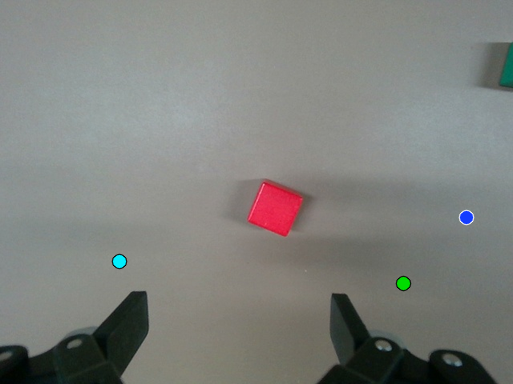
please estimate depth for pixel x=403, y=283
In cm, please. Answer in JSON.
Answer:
{"estimate_cm": 41.2}
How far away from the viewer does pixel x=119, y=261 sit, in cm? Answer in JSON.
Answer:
{"estimate_cm": 42.0}
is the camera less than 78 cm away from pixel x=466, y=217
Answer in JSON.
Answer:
{"estimate": true}
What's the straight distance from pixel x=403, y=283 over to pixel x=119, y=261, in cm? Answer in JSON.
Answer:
{"estimate_cm": 38.2}
